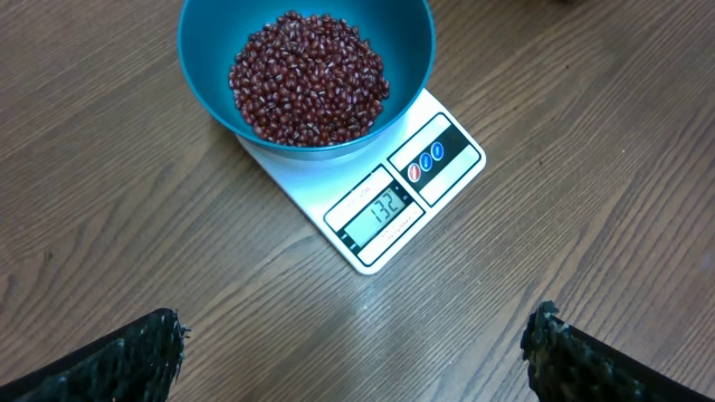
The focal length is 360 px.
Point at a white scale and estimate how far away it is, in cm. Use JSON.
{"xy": [371, 194], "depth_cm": 29.7}
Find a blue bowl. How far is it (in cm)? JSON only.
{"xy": [219, 21], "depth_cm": 26.5}
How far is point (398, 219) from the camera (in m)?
0.30
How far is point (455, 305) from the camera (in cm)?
29.9
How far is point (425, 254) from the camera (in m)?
0.31
